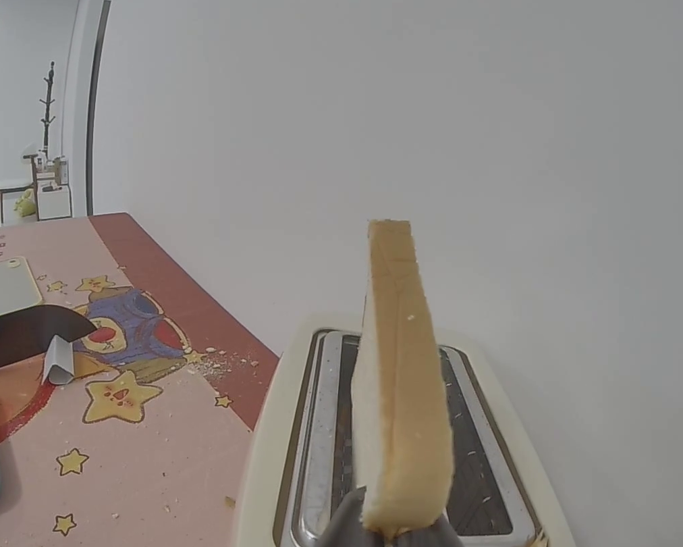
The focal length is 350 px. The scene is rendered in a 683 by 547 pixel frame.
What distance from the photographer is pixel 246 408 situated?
347 millimetres

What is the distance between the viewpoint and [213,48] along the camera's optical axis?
1.598ft

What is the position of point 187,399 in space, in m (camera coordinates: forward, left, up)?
(0.344, 0.167, -0.130)

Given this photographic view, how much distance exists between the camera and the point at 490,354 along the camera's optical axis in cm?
23.0

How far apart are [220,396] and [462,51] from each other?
1.269 ft

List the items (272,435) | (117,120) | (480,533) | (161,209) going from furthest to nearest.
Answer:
(117,120), (161,209), (272,435), (480,533)

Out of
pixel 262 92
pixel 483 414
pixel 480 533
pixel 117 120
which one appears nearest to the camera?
pixel 480 533

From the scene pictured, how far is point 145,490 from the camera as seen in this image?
0.773 ft

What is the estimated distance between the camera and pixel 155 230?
29.50 inches

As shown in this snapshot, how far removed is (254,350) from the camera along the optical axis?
0.45 m

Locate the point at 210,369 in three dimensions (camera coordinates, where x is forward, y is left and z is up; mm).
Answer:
(397, 158, -111)

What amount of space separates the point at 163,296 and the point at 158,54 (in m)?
0.55

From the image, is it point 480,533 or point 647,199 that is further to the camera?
point 647,199

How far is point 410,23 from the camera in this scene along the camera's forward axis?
245 millimetres

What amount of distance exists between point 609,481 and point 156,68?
991 mm

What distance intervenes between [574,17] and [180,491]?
0.44m

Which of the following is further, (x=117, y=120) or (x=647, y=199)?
(x=117, y=120)

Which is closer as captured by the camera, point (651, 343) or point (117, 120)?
point (651, 343)

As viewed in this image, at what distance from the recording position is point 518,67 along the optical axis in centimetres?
19.2

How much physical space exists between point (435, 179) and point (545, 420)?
19.1 centimetres

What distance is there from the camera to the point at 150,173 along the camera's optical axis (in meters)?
0.74

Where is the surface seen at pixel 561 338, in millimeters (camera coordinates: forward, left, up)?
(191, -139, -40)

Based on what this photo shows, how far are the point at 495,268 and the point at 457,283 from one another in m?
0.03
